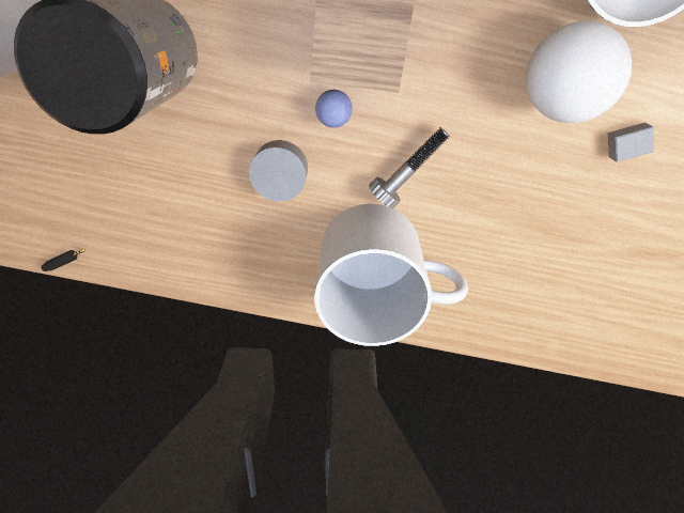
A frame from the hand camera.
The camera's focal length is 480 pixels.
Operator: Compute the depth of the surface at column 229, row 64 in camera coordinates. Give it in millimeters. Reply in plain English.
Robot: I'd say 371 millimetres.
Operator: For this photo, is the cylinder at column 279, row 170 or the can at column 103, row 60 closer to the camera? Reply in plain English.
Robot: The can is the nearer one.
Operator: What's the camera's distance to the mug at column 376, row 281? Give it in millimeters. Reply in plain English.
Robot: Roughly 461 millimetres.
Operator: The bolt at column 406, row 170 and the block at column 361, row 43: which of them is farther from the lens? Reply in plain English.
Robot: Looks like the bolt.
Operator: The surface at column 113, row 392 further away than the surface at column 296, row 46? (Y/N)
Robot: Y.
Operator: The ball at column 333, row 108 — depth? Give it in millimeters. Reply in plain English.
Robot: 358 millimetres or so.
